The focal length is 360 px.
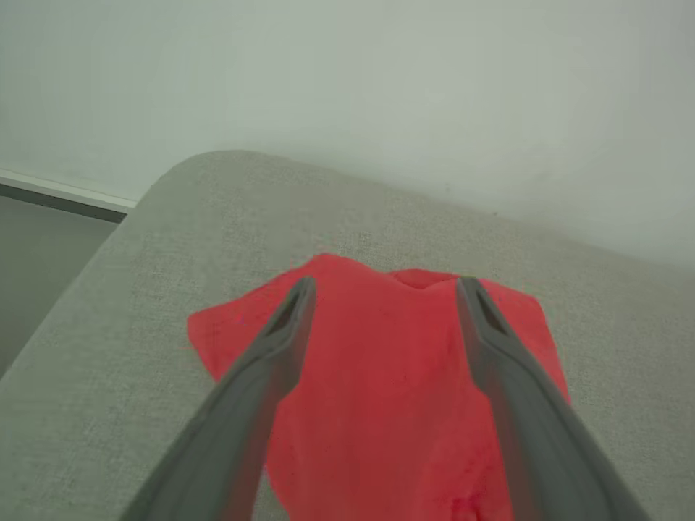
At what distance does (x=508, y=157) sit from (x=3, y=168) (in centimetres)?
71.6

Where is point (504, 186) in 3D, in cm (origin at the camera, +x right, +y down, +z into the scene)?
(20.6, -9.7, 44.8)

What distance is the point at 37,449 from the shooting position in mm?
204

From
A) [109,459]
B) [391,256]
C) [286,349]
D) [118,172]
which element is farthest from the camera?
[118,172]

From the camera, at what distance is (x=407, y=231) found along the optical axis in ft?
1.163

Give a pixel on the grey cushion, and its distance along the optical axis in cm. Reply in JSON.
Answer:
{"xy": [643, 375], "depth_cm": 29.8}

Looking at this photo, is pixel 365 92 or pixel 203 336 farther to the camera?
pixel 365 92

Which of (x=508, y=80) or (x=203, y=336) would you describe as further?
(x=508, y=80)

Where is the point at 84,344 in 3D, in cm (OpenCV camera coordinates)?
(-16.9, 5.4, 24.2)

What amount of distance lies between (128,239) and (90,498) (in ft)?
0.594

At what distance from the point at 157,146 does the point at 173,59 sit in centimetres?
12.5

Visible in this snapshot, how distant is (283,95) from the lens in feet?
1.299

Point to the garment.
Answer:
(384, 383)

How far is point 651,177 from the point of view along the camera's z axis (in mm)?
407

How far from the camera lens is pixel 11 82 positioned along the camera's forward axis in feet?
1.400

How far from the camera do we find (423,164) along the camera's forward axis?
0.439m

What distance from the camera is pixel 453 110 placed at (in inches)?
15.05

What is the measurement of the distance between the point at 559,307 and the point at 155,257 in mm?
362

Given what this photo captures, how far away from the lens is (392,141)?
1.381 ft
